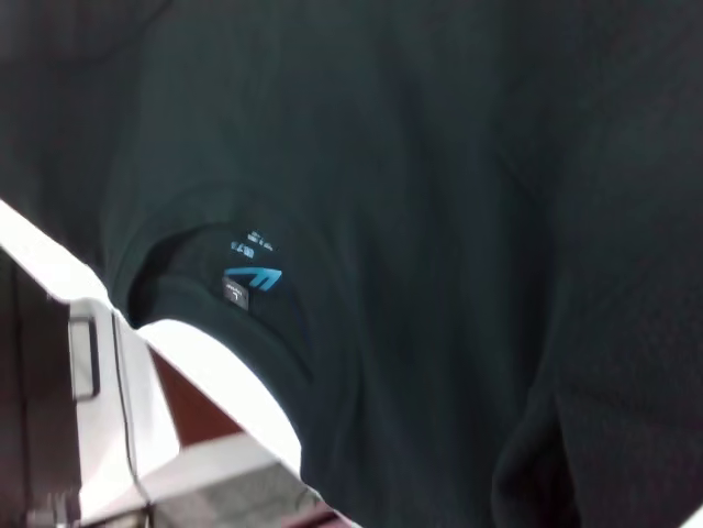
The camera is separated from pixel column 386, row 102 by 263 millimeters.
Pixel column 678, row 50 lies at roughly 198 millimeters from the camera.
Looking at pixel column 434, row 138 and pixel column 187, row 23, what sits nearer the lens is pixel column 434, row 138.
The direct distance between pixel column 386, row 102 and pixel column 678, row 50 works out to 105 millimeters.
